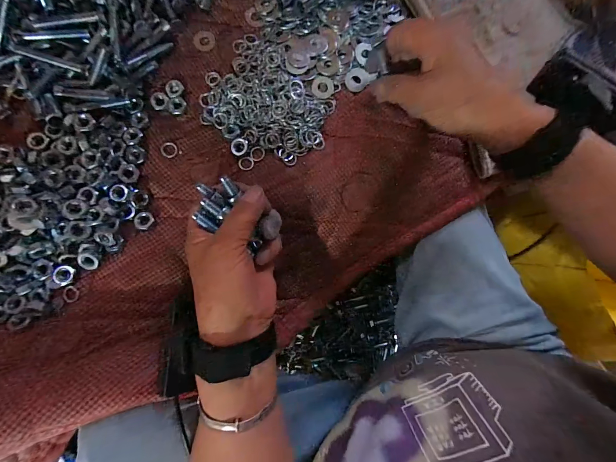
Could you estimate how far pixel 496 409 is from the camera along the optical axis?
0.21m

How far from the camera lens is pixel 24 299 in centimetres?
24.2

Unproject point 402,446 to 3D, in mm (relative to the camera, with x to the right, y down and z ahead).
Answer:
(70, 159, 215)

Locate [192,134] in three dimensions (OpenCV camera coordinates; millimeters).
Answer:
(-109, -91, 276)

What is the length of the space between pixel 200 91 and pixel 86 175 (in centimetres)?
12.7

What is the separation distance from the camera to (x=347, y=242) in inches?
12.49

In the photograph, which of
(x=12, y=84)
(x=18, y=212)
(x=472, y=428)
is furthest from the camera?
(x=12, y=84)

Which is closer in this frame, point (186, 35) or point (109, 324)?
point (109, 324)

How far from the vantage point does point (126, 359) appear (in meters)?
0.23

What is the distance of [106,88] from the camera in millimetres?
263

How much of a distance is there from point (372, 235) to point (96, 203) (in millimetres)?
263

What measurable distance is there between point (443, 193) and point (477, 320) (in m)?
0.17

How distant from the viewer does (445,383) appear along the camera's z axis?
0.24 metres

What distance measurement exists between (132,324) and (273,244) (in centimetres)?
13.5

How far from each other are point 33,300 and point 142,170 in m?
0.14

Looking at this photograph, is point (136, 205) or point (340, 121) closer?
point (136, 205)

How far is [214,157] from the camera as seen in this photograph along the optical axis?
27.4cm

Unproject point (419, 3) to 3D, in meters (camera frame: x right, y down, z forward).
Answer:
(0.112, -0.229, 0.295)

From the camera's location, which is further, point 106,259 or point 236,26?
point 236,26

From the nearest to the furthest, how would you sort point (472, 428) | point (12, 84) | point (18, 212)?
1. point (472, 428)
2. point (18, 212)
3. point (12, 84)

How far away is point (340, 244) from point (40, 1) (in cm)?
34.9

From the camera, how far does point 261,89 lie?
0.897 feet

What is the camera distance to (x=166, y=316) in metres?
0.25
